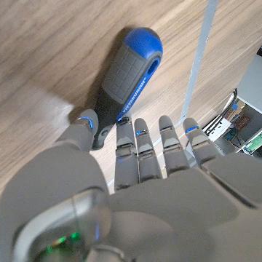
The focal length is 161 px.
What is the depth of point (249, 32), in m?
0.268
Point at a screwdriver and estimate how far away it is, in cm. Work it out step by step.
Pixel: (128, 73)
Opposite edges: (103, 78), (137, 96)
Apparent size = √((137 - 103)² + (96 - 78)²) = 38 px
Physical size ≈ 3.2 cm
Distance from the camera = focal length × physical size / apparent size = 161 × 3.2 / 38 = 13.6 cm
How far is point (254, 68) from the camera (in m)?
1.389
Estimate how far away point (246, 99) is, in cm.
130.1
